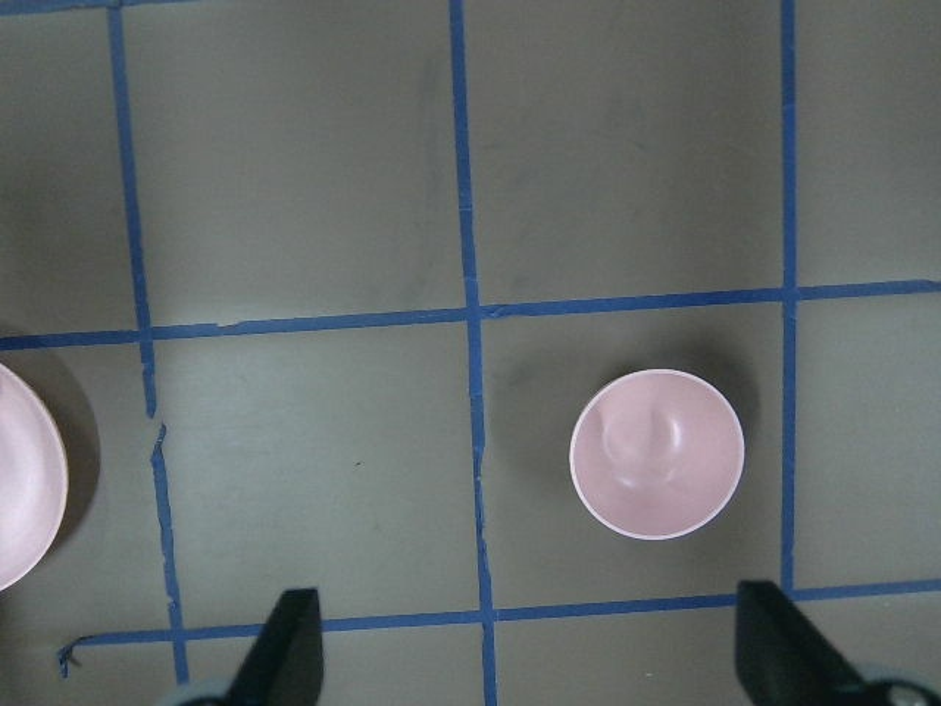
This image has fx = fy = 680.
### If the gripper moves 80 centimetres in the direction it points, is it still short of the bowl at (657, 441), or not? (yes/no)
No.

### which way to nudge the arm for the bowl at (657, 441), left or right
right

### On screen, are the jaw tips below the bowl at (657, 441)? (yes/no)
Yes.

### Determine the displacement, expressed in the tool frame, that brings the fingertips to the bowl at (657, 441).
12.6 centimetres to the right / 4.6 centimetres down / 36.1 centimetres forward.

